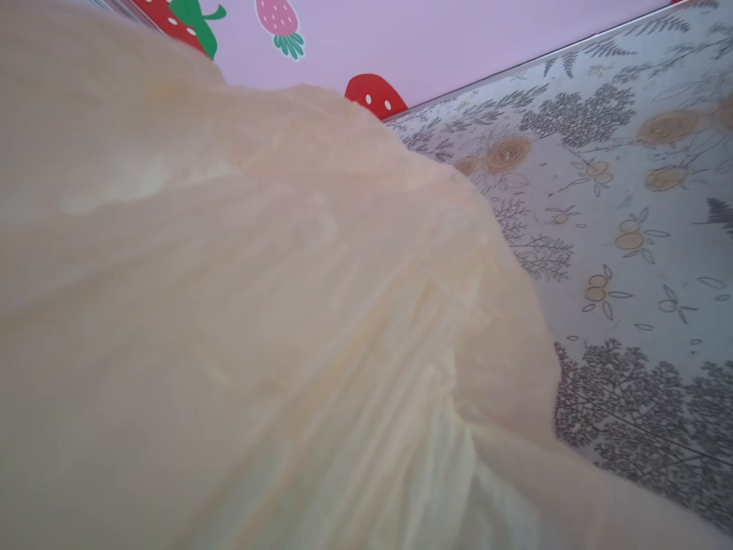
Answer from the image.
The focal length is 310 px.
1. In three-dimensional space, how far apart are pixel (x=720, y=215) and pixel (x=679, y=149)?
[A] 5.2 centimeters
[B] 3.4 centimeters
A
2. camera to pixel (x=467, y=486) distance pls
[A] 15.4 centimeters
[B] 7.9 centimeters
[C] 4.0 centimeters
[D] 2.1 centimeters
B
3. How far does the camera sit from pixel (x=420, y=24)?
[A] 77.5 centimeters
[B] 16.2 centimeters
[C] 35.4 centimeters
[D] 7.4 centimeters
C
